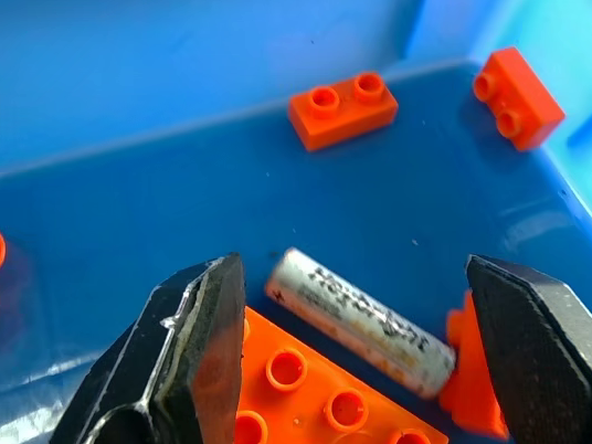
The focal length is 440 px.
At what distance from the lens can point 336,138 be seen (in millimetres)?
138

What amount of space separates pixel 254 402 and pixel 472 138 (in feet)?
0.351

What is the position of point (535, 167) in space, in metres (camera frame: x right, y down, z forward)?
(0.078, -0.018, 0.140)

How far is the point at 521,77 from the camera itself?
0.136 m

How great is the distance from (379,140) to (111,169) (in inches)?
3.26

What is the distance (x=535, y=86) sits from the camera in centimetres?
13.5

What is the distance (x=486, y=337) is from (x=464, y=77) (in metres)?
0.099

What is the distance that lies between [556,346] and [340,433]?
0.052 metres

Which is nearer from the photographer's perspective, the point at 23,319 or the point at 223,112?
the point at 23,319

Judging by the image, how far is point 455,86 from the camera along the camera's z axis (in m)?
0.151

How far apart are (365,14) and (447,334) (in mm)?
92

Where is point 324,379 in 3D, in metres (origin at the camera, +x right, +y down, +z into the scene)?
(0.007, 0.037, 0.102)

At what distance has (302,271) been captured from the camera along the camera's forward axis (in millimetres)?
108

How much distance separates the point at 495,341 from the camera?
8.7cm

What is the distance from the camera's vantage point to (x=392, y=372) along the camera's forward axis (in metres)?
0.103

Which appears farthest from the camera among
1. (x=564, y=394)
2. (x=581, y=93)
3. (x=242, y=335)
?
(x=581, y=93)

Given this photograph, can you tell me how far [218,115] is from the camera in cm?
13.4

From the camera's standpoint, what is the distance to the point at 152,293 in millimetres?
78

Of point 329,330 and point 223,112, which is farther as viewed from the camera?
point 223,112

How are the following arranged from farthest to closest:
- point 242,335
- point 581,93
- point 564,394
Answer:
point 581,93, point 242,335, point 564,394

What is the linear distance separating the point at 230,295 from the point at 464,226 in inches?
2.98

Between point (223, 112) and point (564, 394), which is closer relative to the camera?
point (564, 394)

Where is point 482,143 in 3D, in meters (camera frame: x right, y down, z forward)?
(0.062, -0.026, 0.143)
